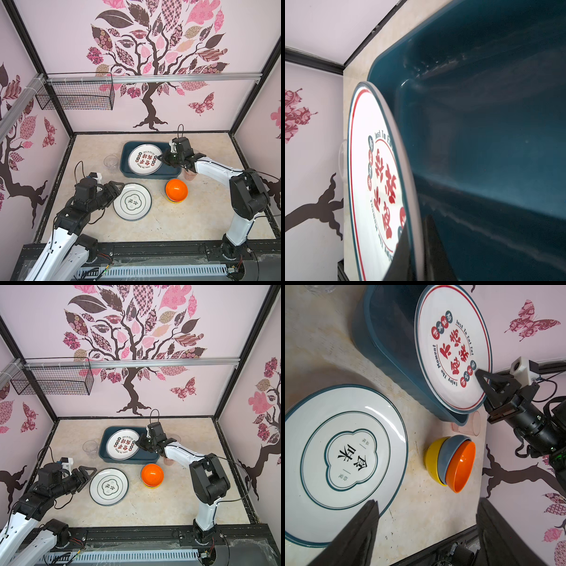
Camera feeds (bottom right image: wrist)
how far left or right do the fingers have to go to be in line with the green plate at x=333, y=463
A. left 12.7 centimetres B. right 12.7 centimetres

A. left 12.7 centimetres

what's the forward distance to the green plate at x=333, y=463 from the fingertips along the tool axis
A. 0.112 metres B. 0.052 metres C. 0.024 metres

A. 0.112 metres

